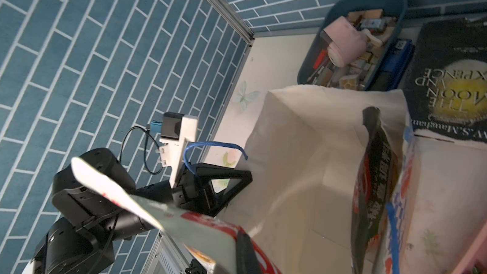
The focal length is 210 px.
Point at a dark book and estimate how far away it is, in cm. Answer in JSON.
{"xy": [463, 82], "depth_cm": 35.0}
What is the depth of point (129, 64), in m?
0.58
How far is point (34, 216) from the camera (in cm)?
51.3
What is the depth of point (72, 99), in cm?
50.8
